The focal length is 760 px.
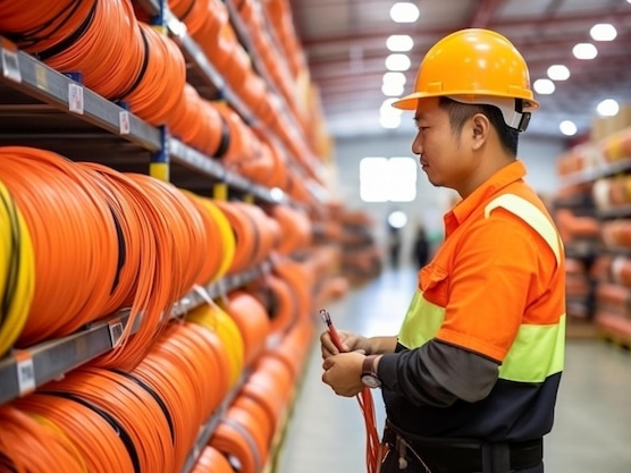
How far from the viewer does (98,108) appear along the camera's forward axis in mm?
2209

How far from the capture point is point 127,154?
3324mm

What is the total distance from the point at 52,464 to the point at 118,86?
1.30m

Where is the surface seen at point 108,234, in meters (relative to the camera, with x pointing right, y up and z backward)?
(-0.52, 0.01, -1.90)

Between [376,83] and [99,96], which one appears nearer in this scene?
[99,96]

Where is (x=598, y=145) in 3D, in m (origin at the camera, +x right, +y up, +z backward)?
(3.96, 1.27, -10.62)

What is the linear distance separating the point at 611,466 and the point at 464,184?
349cm

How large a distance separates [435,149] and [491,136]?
0.53 feet

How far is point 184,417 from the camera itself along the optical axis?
2.58 m

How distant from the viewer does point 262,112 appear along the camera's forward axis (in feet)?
20.3

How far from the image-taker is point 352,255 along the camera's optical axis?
22.9 metres

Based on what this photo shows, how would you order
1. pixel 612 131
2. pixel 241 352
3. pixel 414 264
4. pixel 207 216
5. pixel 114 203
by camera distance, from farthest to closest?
1. pixel 414 264
2. pixel 612 131
3. pixel 241 352
4. pixel 207 216
5. pixel 114 203

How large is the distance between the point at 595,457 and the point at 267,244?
259 cm

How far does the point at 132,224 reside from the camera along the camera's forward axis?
214 cm

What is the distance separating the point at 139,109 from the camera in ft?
9.07

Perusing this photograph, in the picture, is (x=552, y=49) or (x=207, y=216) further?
(x=552, y=49)

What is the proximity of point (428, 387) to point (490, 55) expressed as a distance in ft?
3.09

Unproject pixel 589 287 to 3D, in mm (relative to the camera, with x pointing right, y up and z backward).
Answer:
(4012, -748, -11114)

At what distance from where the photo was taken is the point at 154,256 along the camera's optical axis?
230cm

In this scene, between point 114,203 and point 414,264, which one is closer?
point 114,203

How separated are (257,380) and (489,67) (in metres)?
3.11

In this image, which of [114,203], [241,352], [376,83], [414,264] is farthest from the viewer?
[414,264]

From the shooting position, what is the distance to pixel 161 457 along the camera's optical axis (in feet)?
7.45
